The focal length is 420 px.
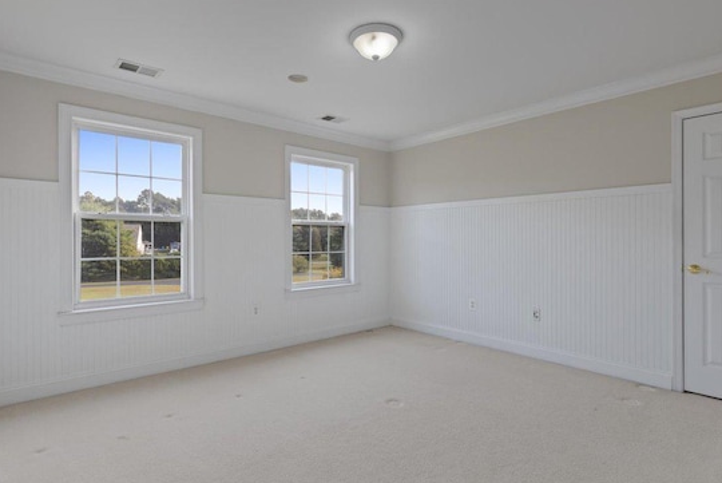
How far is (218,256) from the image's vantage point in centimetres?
434

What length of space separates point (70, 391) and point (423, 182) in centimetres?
440

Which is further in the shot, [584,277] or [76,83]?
[584,277]

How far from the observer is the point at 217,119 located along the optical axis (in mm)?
4362

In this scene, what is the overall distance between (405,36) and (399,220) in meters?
3.20

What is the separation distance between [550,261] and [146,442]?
3879 mm

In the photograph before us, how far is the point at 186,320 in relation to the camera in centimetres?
411

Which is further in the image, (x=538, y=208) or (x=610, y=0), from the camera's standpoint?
(x=538, y=208)

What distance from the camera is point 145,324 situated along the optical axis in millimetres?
3846

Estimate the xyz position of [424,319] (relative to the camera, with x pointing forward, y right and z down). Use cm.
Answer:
(560, 83, 103)

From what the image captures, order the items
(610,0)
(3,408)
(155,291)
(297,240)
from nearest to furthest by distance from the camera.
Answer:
(610,0), (3,408), (155,291), (297,240)

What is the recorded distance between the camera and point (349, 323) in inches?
219

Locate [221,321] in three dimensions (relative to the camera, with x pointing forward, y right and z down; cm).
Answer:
(435, -145, 83)

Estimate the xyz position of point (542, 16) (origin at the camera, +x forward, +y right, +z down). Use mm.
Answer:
(2727, 1142, -1417)

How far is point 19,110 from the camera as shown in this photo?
323 cm

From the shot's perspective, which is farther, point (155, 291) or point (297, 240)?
point (297, 240)

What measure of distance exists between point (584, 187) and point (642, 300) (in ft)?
3.74

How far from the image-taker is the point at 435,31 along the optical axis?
2.90 meters

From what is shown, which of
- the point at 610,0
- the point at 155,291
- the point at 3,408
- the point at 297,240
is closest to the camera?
the point at 610,0

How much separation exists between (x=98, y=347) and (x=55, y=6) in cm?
257

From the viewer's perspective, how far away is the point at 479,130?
5.02 metres

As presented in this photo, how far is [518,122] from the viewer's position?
4.65 m

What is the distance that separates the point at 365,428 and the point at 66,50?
136 inches
